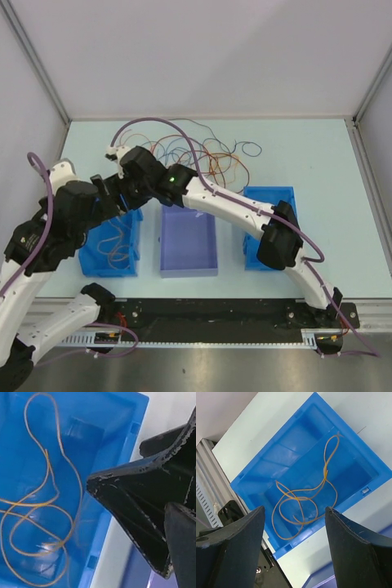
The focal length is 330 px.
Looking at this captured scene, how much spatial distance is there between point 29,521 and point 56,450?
95mm

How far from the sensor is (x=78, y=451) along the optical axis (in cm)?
42.4

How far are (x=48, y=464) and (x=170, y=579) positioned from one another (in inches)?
8.59

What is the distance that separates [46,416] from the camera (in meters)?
0.415

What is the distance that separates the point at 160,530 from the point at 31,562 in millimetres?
253

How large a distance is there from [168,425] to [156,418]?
0.063ft

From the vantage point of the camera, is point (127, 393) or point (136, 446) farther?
point (136, 446)

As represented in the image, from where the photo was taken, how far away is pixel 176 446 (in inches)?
5.86

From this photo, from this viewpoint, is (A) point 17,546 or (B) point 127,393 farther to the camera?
(A) point 17,546

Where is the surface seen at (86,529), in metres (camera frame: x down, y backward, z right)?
(0.041, -0.348, -0.013)

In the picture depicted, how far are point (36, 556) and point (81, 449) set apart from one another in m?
0.146

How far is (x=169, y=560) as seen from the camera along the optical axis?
0.594 feet

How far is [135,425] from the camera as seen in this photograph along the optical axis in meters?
0.331

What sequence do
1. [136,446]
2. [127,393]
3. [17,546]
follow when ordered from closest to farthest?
[127,393] → [17,546] → [136,446]

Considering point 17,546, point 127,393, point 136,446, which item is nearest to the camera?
point 127,393

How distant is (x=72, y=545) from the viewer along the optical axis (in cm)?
38.1

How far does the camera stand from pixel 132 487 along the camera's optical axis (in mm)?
190

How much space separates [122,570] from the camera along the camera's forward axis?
1.426ft

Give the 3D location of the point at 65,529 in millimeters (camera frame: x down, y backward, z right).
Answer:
(49, -415, -42)

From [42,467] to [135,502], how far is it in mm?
239

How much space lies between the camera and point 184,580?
0.130 m

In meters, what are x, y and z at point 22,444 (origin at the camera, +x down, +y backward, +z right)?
(-0.056, -0.407, -0.095)
